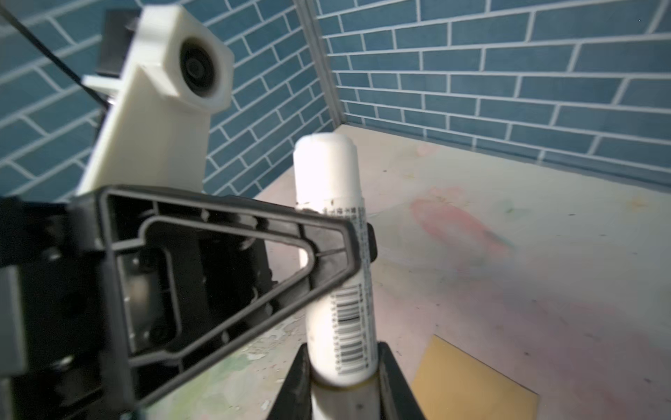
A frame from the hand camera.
How far away does the envelope near (472, 382) sit from the point where this was shot (centimetres)?
=> ~26.5 cm
Determine the distance from point (304, 268) to the envelope near (472, 382). Measure in centimetres.
=> ~29.4 cm
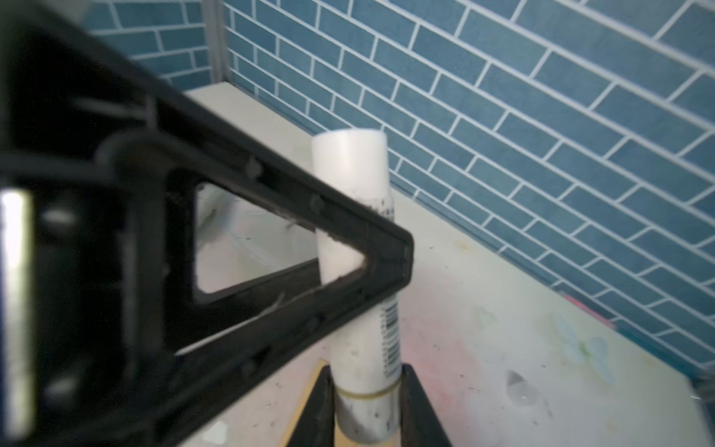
How far away does point (521, 212) sit from the point where this was shot (centimetres)?
=> ~48.3 cm
Determine the distance from point (379, 184) to the glue stick near (356, 166). Measure in centimetres.
=> ~0.8 cm
